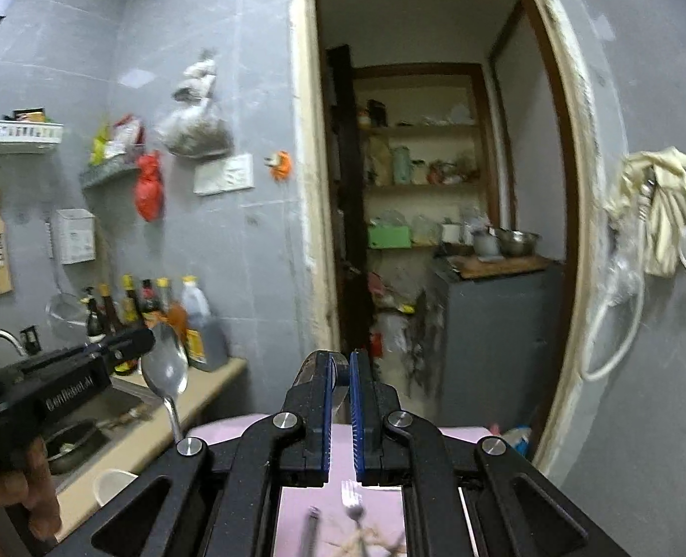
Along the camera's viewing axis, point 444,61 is 154 cm out.
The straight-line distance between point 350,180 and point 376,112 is 66 cm.
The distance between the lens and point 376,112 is 176 cm.
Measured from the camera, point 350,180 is 149 cm away.
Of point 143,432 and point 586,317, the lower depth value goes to point 143,432.
